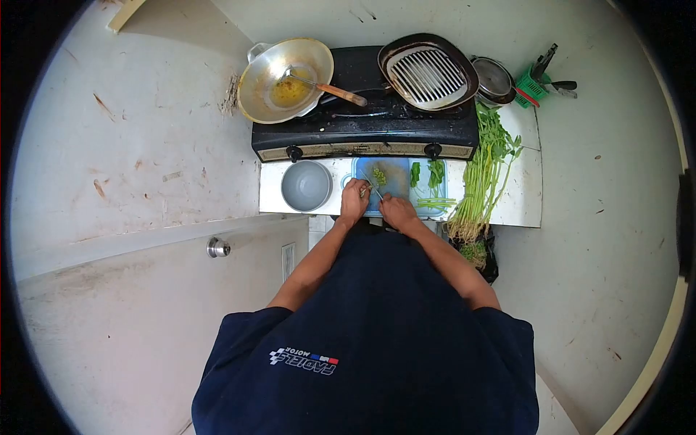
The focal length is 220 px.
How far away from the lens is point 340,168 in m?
0.730

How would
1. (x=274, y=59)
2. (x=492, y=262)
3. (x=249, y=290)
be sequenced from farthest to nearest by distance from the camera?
(x=492, y=262), (x=249, y=290), (x=274, y=59)

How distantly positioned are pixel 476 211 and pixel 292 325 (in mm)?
656

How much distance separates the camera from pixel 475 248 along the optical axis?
41.70 inches

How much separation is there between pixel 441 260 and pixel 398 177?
0.325 metres

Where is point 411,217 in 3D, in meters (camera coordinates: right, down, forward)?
(0.153, -0.021, 0.570)

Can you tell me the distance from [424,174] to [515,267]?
62.3 cm

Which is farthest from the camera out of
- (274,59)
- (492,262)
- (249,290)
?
(492,262)

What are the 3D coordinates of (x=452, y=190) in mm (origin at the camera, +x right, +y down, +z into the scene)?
(331, -118, 687)

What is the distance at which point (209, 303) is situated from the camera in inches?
24.58

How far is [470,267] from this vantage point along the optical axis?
40.3cm

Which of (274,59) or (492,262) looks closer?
(274,59)

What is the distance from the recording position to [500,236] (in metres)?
0.960

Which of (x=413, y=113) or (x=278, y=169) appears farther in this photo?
(x=278, y=169)

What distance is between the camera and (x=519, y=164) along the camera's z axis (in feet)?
2.094

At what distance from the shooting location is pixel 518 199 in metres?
0.649

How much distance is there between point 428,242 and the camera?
1.657 ft

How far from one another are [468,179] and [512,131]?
0.311 meters

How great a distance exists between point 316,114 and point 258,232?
0.577 m

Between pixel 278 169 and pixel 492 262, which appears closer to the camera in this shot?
pixel 278 169

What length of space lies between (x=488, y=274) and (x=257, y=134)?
128.1 cm

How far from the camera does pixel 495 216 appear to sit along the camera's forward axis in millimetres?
666

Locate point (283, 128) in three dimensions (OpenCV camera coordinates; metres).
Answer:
(-0.208, -0.293, 0.602)
